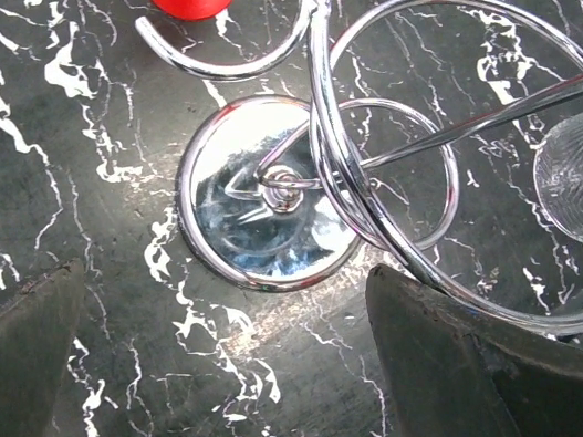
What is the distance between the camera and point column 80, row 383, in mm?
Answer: 314 millimetres
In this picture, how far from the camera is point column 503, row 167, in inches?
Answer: 16.9 inches
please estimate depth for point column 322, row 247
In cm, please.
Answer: 37.3 centimetres
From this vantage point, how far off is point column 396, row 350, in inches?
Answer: 5.1 inches
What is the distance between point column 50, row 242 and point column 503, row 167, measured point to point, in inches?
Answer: 14.6 inches
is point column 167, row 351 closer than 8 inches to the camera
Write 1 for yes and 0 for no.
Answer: 0
